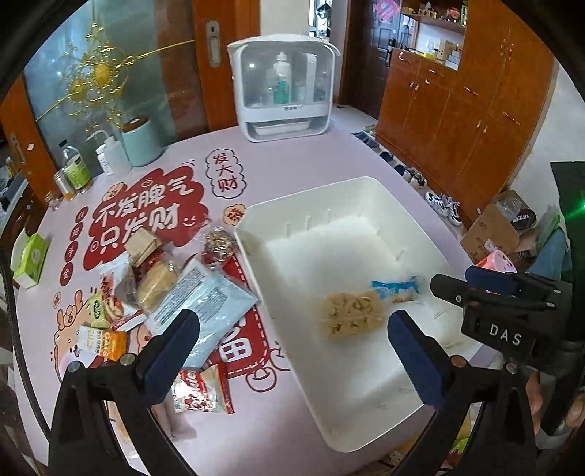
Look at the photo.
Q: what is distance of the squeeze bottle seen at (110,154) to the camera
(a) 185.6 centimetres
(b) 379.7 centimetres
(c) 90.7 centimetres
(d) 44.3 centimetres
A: (d)
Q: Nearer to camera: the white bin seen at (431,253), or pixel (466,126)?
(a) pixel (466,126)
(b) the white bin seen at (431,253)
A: (b)
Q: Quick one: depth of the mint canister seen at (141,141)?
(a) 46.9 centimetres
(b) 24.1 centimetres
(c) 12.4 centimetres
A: (a)
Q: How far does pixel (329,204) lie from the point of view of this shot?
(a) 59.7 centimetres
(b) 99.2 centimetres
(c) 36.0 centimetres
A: (c)
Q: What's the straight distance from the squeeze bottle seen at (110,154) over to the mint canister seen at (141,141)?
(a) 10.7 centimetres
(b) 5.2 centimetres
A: (a)
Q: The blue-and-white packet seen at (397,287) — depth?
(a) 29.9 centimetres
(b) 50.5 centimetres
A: (a)
